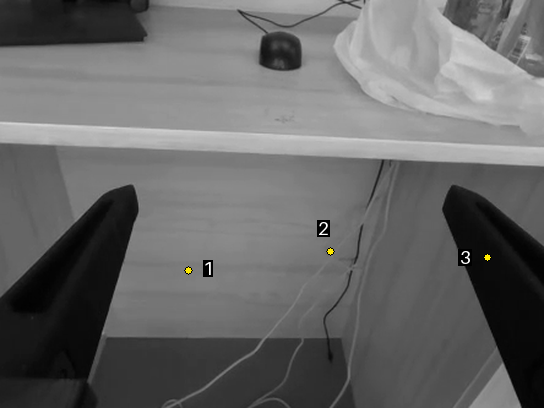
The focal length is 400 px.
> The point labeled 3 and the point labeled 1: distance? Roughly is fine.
around 101 cm
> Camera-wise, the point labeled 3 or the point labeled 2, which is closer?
the point labeled 3
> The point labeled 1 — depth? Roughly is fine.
around 106 cm
